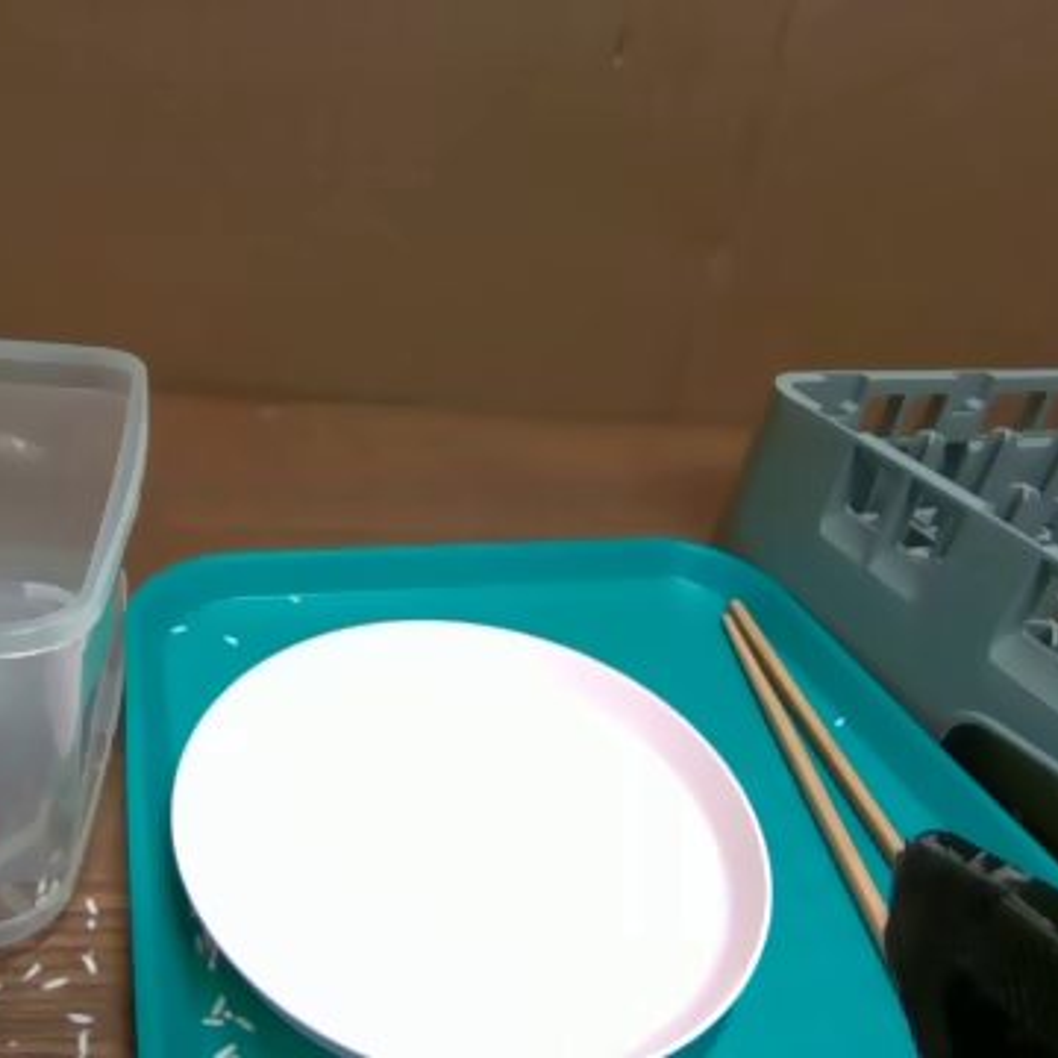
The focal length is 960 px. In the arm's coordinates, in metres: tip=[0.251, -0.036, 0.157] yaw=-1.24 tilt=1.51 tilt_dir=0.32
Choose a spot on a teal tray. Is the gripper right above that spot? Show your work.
Teal tray: pixel (627, 598)
Where the gripper would land: below the image
Gap right in the image ≈ 0.118 m
Gap up in the image ≈ 0.317 m
Image right, in the arm's axes = (cos(yaw), sin(yaw)) = (cos(-1.24), sin(-1.24)) = (0.325, -0.946)
Image up, in the arm's axes = (-sin(yaw), cos(yaw)) = (0.946, 0.325)
Move = gap right * image right + gap up * image up = 0.118 * (0.325, -0.946) + 0.317 * (0.946, 0.325) = (0.338, -0.009) m
New position = tip + move = (0.251, -0.036) + (0.338, -0.009) = (0.589, -0.045) m
Length of the move = sqrt(0.338^2 + (-0.009)^2) = 0.338 m
Lined up (within 0.02 m)? 0.338 >= 0.02, so no
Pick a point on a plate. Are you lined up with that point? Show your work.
Plate: pixel (471, 853)
Where the gripper would land: below the image
Gap right in the image ≈ 0.038 m
Gap up in the image ≈ 0.148 m
Image right, in the arm's axes = (cos(yaw), sin(yaw)) = (cos(-1.24), sin(-1.24)) = (0.325, -0.946)
Image up, in the arm's axes = (-sin(yaw), cos(yaw)) = (0.946, 0.325)
Move = gap right * image right + gap up * image up = 0.038 * (0.325, -0.946) + 0.148 * (0.946, 0.325) = (0.152, 0.012) m
New position = tip + move = (0.251, -0.036) + (0.152, 0.012) = (0.403, -0.024) m
Length of the move = sqrt(0.152^2 + 0.012^2) = 0.152 m
Lined up (within 0.02 m)? 0.152 >= 0.02, so no
